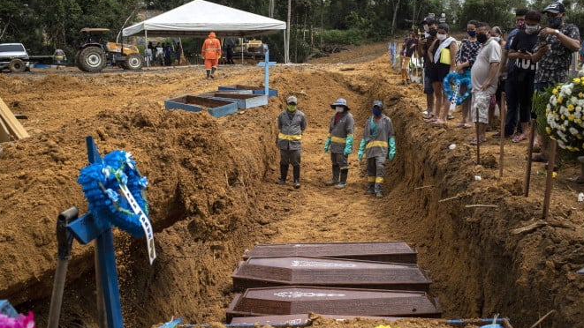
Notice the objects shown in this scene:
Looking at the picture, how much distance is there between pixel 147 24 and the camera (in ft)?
81.3

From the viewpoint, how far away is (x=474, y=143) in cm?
865

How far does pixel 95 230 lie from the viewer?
9.81 ft

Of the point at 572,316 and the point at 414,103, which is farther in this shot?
the point at 414,103

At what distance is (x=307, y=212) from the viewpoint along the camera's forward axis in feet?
34.4

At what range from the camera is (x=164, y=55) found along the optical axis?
3936cm

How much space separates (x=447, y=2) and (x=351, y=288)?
4836 cm

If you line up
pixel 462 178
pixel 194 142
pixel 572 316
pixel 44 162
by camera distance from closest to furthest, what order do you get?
pixel 572 316, pixel 44 162, pixel 194 142, pixel 462 178

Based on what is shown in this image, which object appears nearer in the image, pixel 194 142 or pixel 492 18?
pixel 194 142

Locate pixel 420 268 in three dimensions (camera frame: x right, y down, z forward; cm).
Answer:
(162, 131, 694)

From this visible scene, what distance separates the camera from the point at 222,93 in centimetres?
1500

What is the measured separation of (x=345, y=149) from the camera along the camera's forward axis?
455 inches

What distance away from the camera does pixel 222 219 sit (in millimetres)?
5703

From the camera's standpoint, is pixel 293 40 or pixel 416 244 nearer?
pixel 416 244

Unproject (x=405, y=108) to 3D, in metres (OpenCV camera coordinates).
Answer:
(2.85, -1.40, 13.75)

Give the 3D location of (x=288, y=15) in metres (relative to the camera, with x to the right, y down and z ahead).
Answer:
(-0.24, -10.28, 38.14)

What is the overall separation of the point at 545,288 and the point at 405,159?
7320mm

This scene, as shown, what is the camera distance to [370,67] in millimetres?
27969

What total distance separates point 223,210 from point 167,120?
1.14 meters

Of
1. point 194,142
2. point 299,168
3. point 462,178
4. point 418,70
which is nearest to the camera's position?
point 194,142

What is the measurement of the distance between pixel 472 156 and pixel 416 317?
3557 mm

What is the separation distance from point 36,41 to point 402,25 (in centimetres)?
2989

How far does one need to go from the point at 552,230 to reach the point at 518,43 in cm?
433
